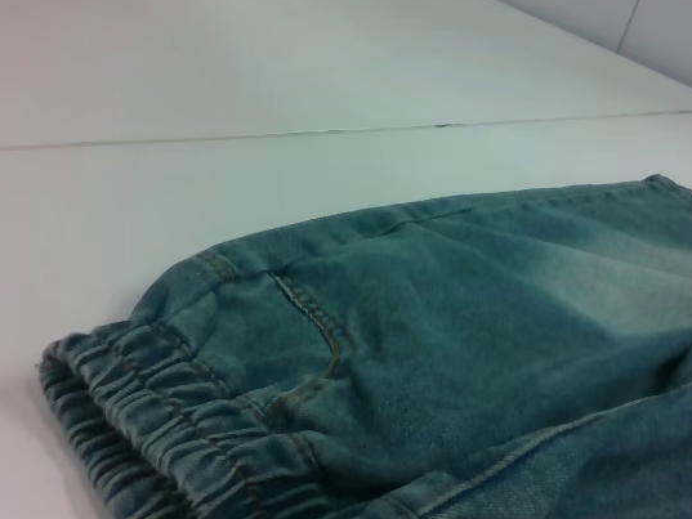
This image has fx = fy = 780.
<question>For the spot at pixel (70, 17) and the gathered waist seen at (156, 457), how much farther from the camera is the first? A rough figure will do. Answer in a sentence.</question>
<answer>Along the optical axis, the spot at pixel (70, 17) is offset behind the gathered waist seen at (156, 457) by 39 centimetres.</answer>
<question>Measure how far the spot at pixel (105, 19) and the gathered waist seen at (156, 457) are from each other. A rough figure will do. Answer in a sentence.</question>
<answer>In the real scene, the spot at pixel (105, 19) and the gathered waist seen at (156, 457) are separated by 51 centimetres, point to point.</answer>
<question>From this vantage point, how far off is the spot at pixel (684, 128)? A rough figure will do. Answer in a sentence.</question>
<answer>Relative to the camera, the spot at pixel (684, 128) sits at a depth of 80 centimetres.</answer>
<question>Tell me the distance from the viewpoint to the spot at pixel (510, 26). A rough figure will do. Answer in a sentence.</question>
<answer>The spot at pixel (510, 26) lies at roughly 104 centimetres from the camera.</answer>
